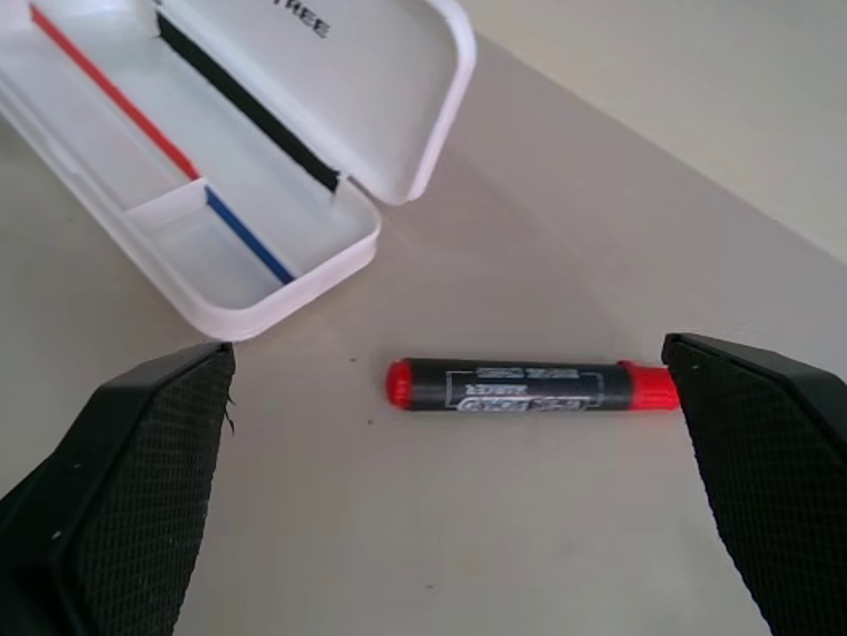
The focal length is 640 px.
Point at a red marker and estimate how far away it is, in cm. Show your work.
Pixel: (531, 386)
Edges: (532, 361), (532, 410)
Size in the image = 410 - 361 = 49 px
Actual size ≈ 1.9 cm
Depth = focal length × actual size / size in the image = 640 × 1.9 / 49 = 24.8 cm
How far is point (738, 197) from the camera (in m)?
0.362
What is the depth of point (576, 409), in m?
0.253
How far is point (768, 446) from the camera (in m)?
0.075
